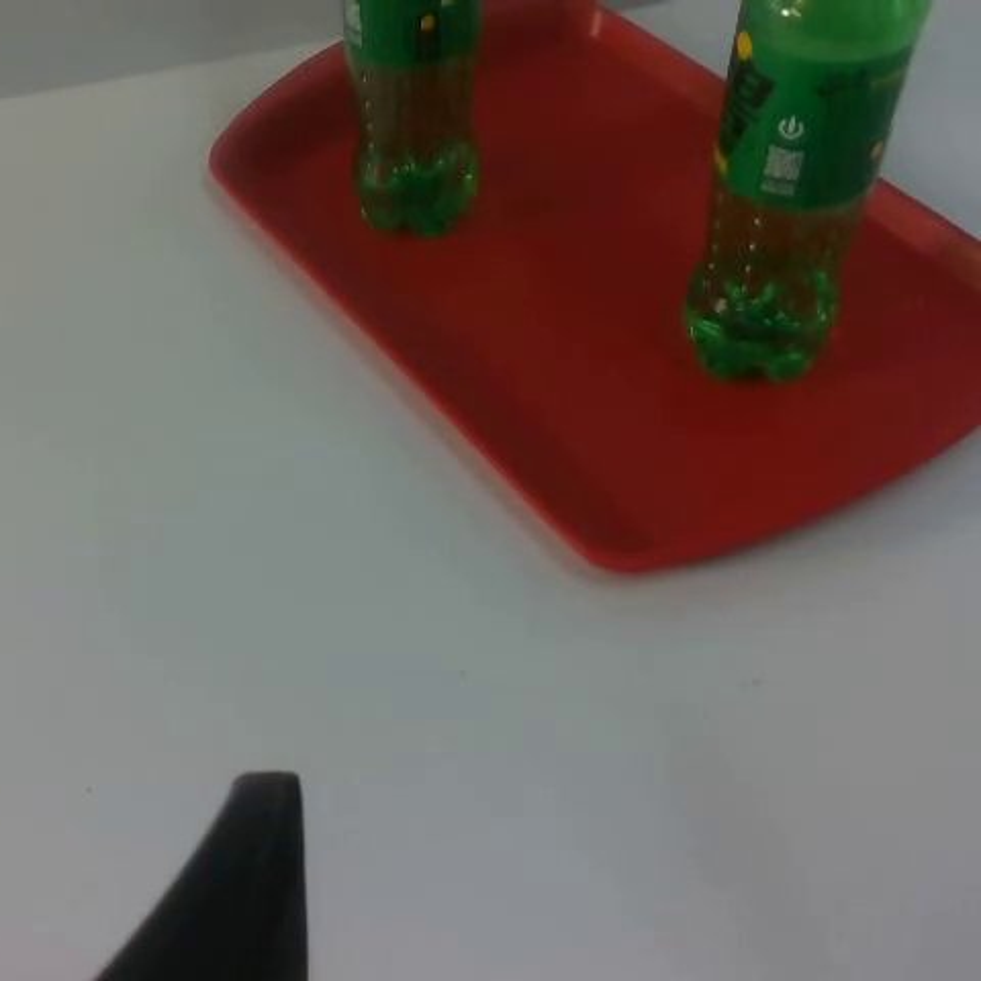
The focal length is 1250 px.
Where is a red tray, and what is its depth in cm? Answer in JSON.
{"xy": [534, 321], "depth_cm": 57.2}
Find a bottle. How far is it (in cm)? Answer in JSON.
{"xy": [820, 66], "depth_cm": 42.4}
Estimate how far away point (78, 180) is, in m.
0.67
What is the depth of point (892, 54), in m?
0.42
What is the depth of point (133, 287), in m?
0.61
